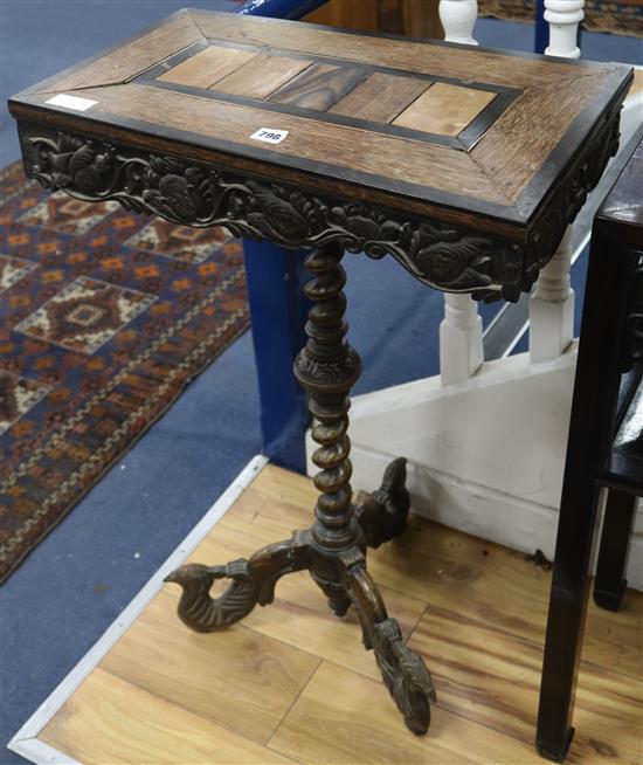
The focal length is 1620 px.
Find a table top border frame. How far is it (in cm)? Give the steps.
Position in the image: (438, 195)
Opposite edges: (13, 97), (574, 153)
Size in pixels = √((574 - 13)² + (153 - 97)²) = 564 px
True size ≈ 48.8 cm
Distance from the camera = focal length × true size / size in pixels = 1620 × 48.8 / 564 = 140.2 cm
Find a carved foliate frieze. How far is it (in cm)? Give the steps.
Position in the image: (315, 213)
Opposite edges: (29, 171), (558, 241)
Size in pixels = √((558 - 29)² + (241 - 171)²) = 534 px
True size ≈ 49.9 cm
Distance from the camera = focal length × true size / size in pixels = 1620 × 49.9 / 534 = 151.4 cm
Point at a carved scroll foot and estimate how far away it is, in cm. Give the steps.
Position in the image: (392, 653)
Opposite edges: (351, 566), (428, 729)
Size in pixels = √((428 - 351)² + (729 - 566)²) = 180 px
True size ≈ 21.0 cm
Distance from the camera = focal length × true size / size in pixels = 1620 × 21.0 / 180 = 189.0 cm
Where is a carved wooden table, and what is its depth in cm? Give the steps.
Position in the image: (331, 192)
Opposite edges: (296, 22), (413, 730)
Size in pixels = √((413 - 296)² + (730 - 22)²) = 718 px
True size ≈ 69.4 cm
Distance from the camera = focal length × true size / size in pixels = 1620 × 69.4 / 718 = 156.6 cm
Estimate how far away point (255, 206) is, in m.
1.532
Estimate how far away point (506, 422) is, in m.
2.060
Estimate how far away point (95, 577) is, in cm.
218.6
